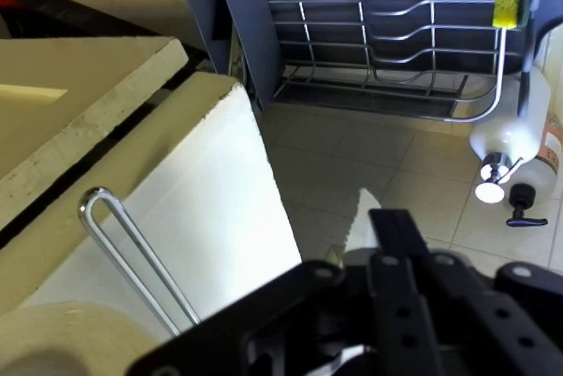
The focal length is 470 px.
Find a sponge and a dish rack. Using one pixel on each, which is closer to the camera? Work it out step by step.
Sponge: at (501, 20), depth ~ 36.7 cm
Dish rack: at (364, 33), depth ~ 60.3 cm
Compare the depths: 36.7 < 60.3
Closer to the camera: sponge
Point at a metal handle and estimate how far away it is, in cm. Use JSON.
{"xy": [96, 194], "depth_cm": 23.0}
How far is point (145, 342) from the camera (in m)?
0.161
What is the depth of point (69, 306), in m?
0.175
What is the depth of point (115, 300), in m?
0.272
